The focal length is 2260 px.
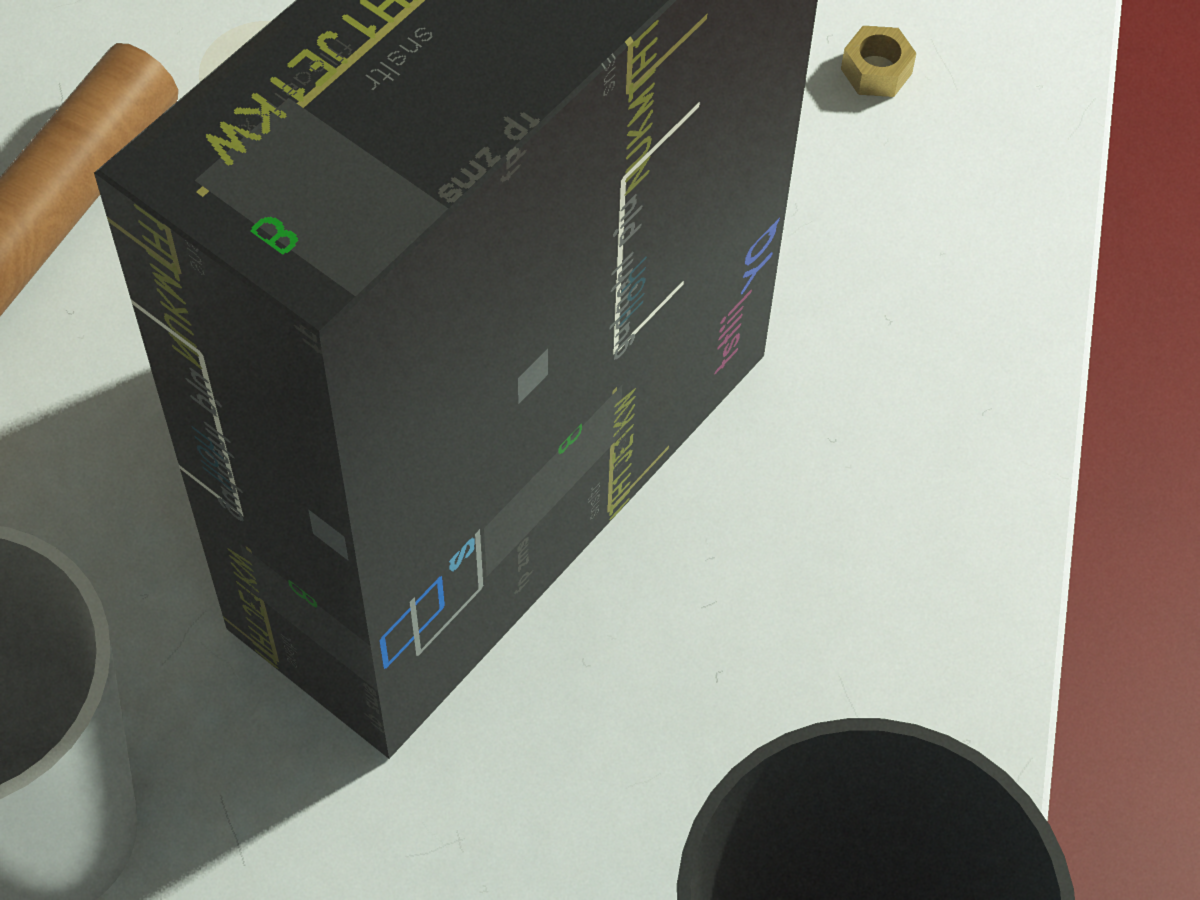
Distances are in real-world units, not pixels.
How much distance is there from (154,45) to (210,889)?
0.900 feet

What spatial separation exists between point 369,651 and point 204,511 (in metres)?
0.053

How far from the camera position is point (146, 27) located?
2.309ft

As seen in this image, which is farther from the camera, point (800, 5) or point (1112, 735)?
point (1112, 735)

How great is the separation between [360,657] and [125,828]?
0.247ft

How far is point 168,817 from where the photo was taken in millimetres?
575

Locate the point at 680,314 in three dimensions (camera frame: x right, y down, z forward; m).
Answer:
(0.020, -0.034, 0.565)

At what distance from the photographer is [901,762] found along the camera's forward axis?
507mm

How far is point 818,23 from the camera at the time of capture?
0.709 m

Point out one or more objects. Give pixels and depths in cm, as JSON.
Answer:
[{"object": "box", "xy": [448, 305], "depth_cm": 44.7}]

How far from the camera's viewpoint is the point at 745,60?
0.500 metres

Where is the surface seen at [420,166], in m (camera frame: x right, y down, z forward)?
(-0.034, -0.054, 0.428)

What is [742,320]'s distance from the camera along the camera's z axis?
61.0 cm

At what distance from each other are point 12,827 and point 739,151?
22.4 centimetres

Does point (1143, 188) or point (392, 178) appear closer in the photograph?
point (392, 178)

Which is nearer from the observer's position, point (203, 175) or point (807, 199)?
point (203, 175)

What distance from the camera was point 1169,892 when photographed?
1.498m

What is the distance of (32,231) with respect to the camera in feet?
2.096
